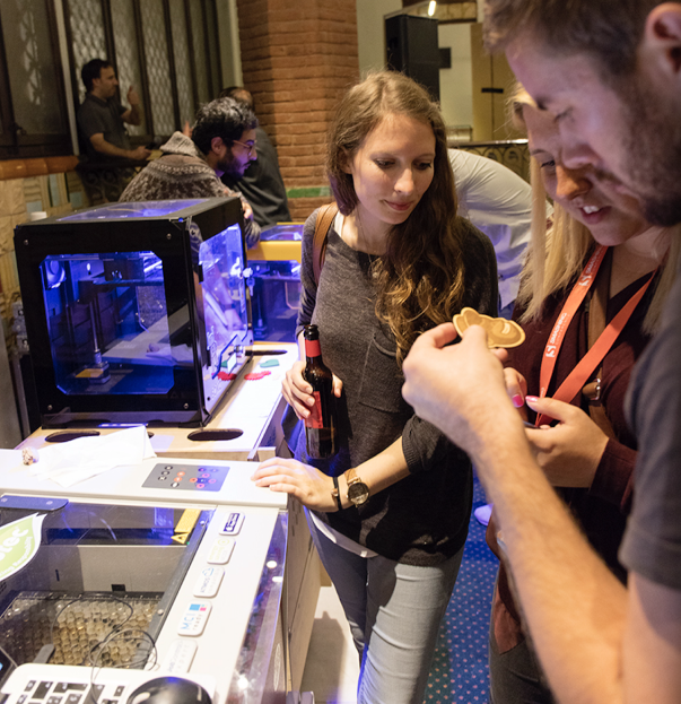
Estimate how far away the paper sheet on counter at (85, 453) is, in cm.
137.3
